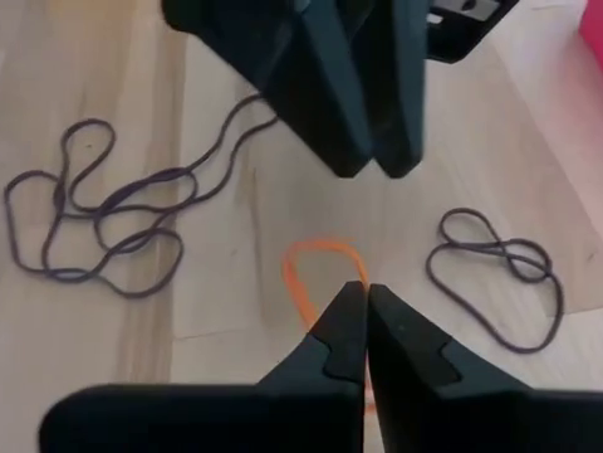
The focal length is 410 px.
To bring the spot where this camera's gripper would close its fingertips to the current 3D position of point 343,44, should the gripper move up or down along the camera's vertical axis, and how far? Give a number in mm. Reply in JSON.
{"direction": "up", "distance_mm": 63}

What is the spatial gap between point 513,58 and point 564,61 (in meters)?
0.04

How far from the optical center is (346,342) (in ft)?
0.23

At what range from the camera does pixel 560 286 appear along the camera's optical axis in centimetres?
19.9

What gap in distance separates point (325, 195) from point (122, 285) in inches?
4.80

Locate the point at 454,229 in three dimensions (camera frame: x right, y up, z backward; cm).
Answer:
(8.7, -0.2, -22.4)

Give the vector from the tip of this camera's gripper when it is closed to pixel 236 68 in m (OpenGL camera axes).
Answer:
(-0.038, 0.067, -0.016)

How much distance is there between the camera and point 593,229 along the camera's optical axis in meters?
0.22

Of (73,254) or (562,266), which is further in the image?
(73,254)

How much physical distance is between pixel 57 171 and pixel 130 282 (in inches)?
3.94

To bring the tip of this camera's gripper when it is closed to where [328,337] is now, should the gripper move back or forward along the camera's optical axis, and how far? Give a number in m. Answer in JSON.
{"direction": "back", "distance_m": 0.036}

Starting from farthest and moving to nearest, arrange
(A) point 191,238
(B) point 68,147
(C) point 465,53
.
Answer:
(B) point 68,147 > (A) point 191,238 > (C) point 465,53

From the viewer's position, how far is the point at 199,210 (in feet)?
0.80

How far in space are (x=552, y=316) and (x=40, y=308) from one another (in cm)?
26.3

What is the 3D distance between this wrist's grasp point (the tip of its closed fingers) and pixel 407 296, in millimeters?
106

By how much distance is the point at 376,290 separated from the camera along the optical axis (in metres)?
0.10

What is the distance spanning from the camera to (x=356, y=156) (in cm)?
9.4

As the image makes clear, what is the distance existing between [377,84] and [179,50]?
257 mm

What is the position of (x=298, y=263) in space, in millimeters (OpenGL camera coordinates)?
(-1, -20, -221)

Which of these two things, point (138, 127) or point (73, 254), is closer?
point (73, 254)

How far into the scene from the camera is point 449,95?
10.91 inches

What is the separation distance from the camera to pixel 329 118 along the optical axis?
0.10 m

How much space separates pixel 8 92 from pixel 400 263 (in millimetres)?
305

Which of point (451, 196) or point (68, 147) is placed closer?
point (451, 196)

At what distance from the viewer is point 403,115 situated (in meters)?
0.10

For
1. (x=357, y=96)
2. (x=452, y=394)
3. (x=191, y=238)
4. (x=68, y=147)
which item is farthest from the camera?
(x=68, y=147)

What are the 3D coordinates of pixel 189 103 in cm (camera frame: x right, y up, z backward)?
(-7.8, 8.6, -29.1)
